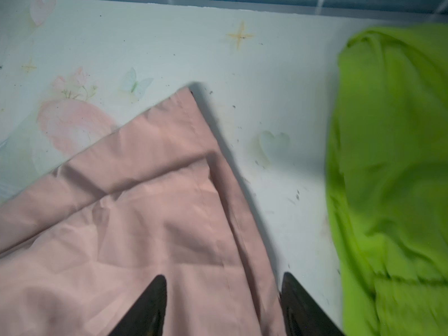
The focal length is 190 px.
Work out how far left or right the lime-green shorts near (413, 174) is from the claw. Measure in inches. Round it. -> Estimate: 6 inches right.
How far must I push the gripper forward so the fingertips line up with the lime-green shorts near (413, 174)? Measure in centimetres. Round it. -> Close to 7 centimetres.
